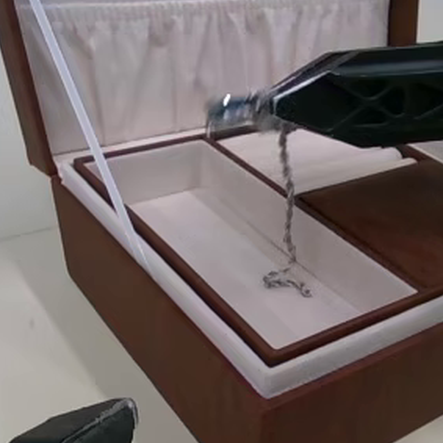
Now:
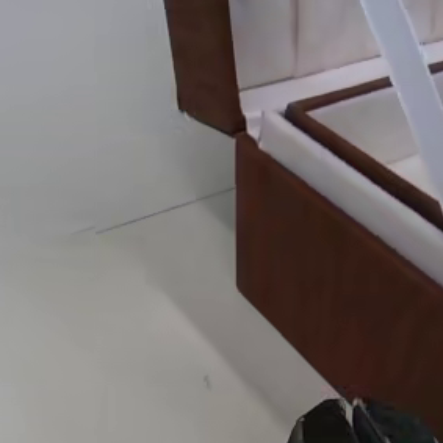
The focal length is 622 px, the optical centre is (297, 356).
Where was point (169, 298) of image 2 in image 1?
[25, 280]
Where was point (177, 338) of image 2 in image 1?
[23, 301]
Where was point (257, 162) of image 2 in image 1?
[61, 192]
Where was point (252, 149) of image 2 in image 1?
[59, 185]
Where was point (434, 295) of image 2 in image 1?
[117, 252]
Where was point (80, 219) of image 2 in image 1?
out of view
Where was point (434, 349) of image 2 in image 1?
[124, 284]
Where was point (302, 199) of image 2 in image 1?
[76, 210]
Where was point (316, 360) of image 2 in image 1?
[99, 311]
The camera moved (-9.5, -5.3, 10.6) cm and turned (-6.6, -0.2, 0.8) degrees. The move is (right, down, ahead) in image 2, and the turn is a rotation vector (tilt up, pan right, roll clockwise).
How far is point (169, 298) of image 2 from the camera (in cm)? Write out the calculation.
Match in image 1: (25, 280)
Lens distortion: small
Without the rotation = (25, 280) rotated by (6.6, 0.2, -0.8) degrees = (20, 210)
Disparity in x = 20 - 169 = -149 px
Pixels from centre = 20 - 297 = -277 px
Depth = (focal length × move right - pixels from centre × move ahead) / disparity = (622 × (-9.5) - (-277) × 10.6) / (-149) = (-5909 - (-2936.2)) / (-149) = -2972.8 / (-149) = 20.0 cm
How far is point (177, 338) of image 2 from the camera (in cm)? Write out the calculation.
Match in image 1: (23, 301)
Lens distortion: small
Without the rotation = (23, 301) rotated by (6.6, 0.2, -0.8) degrees = (20, 232)
Disparity in x = 20 - 177 = -157 px
Pixels from centre = 20 - 297 = -277 px
Depth = (focal length × move right - pixels from centre × move ahead) / disparity = (622 × (-9.5) - (-277) × 10.6) / (-157) = (-5909 - (-2936.2)) / (-157) = -2972.8 / (-157) = 18.9 cm
